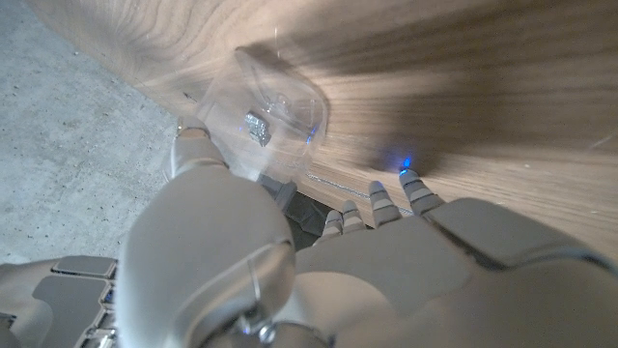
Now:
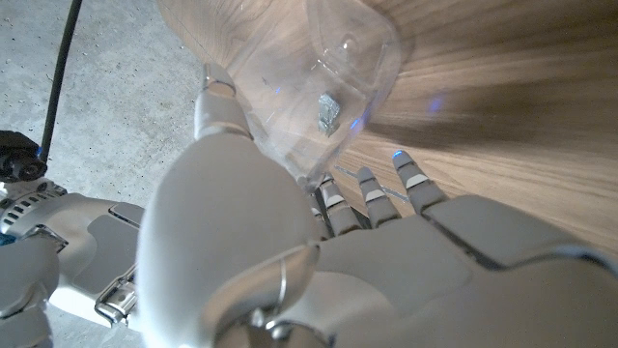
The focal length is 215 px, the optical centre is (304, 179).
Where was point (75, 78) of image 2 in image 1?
out of view
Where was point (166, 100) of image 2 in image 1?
[70, 117]
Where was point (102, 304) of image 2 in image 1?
out of view
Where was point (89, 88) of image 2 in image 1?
out of view
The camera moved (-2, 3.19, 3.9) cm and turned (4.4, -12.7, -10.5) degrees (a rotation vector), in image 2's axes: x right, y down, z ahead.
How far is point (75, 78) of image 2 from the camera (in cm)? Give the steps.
In image 1: out of view, so can't triangulate
Depth by eye: about 67.5 cm
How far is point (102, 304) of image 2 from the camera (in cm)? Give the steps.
In image 1: out of view, so can't triangulate
Depth by eye: about 17.0 cm
